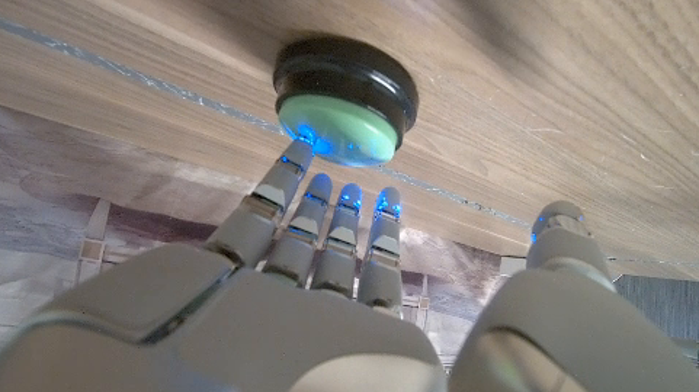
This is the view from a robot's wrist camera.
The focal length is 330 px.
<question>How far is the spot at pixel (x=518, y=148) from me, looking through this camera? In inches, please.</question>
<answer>9.0 in</answer>
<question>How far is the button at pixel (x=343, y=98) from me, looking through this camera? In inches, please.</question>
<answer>6.0 in</answer>
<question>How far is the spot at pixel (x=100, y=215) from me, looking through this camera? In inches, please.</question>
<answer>16.4 in</answer>
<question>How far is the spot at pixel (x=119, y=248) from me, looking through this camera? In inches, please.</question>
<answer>16.2 in</answer>
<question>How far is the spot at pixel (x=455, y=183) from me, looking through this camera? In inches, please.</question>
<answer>13.1 in</answer>
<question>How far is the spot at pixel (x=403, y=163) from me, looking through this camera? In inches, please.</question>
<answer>12.0 in</answer>
